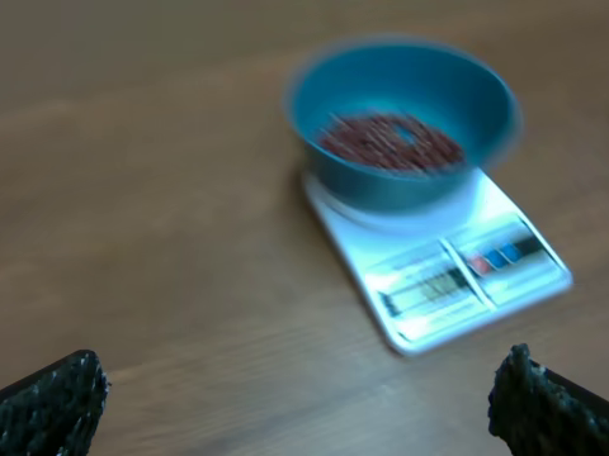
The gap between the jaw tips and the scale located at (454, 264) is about 24.8cm.
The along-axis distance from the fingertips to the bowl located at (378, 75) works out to 32.5cm.
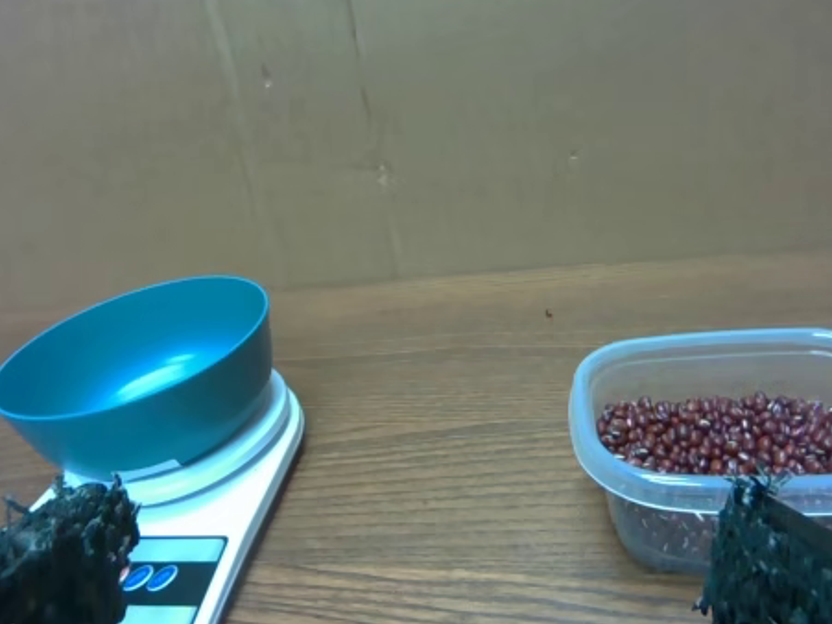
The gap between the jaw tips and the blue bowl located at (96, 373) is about 40.3cm.
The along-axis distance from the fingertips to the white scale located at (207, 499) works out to 19.3cm.
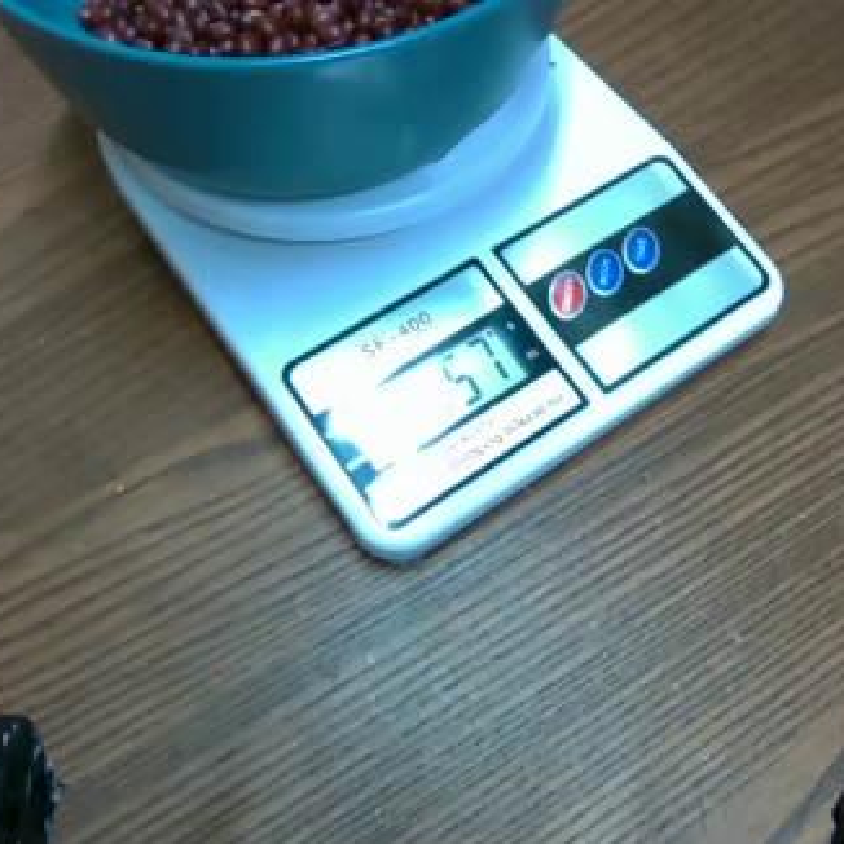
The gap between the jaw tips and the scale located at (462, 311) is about 16.7cm.
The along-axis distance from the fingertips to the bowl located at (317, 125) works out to 13.0cm.
